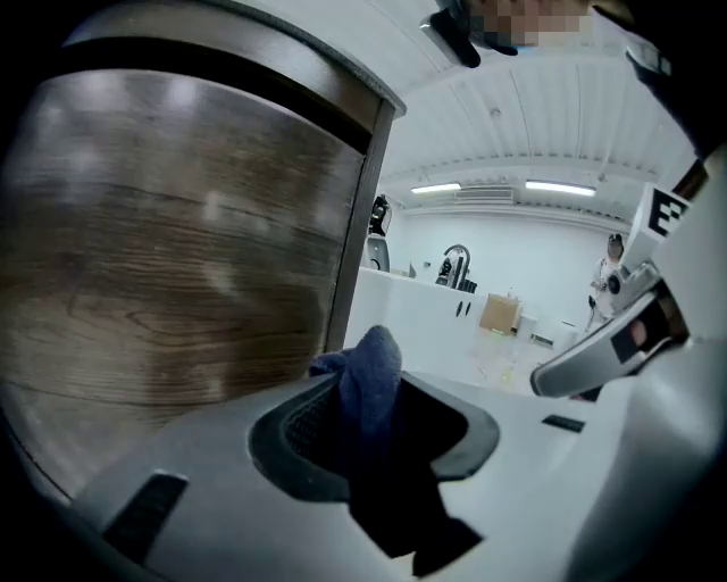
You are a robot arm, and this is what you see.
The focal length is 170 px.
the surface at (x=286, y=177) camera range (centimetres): 9.2
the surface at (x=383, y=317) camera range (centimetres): 54.9
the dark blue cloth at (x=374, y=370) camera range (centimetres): 8.0
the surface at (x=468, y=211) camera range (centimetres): 372.1
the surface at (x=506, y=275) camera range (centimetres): 314.8
